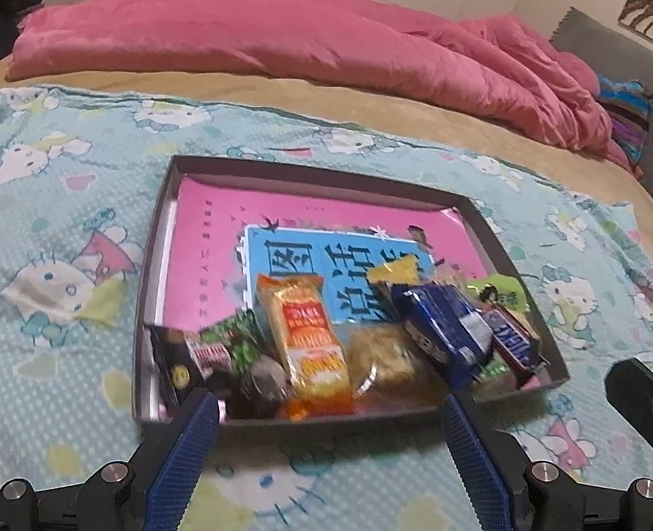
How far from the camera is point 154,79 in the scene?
0.458 m

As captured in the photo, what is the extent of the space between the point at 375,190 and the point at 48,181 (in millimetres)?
314

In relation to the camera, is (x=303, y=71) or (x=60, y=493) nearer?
(x=60, y=493)

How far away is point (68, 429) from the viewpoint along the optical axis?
0.504ft

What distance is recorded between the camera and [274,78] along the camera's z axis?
0.554 m

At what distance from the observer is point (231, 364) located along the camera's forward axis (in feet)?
0.619

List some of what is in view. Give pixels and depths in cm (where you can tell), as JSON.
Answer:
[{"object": "orange packet", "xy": [306, 344], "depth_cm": 21.3}, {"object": "shallow dark tray", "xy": [151, 267], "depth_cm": 22.5}, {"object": "patterned blanket", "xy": [3, 255]}]

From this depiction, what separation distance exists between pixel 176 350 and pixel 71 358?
7.7 centimetres

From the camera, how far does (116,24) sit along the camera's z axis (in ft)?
1.538

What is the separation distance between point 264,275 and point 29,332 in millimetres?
175

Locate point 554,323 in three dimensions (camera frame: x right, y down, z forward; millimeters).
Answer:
(235, 56, 338)

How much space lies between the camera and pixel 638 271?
1.479ft

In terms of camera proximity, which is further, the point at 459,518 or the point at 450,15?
the point at 450,15

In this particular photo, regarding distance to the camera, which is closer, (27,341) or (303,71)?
(27,341)

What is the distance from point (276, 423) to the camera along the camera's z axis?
168mm

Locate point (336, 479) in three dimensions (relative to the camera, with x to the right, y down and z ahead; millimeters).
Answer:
(5, 118, 187)

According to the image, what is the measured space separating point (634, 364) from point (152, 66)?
2.060 ft

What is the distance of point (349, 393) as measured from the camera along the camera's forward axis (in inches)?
7.83
